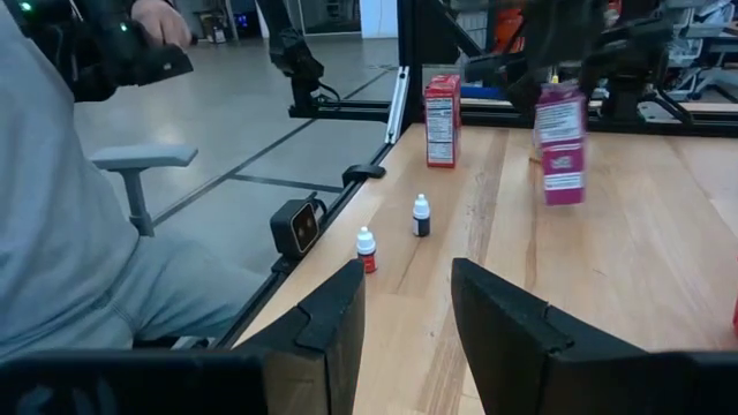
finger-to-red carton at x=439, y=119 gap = 445 millimeters
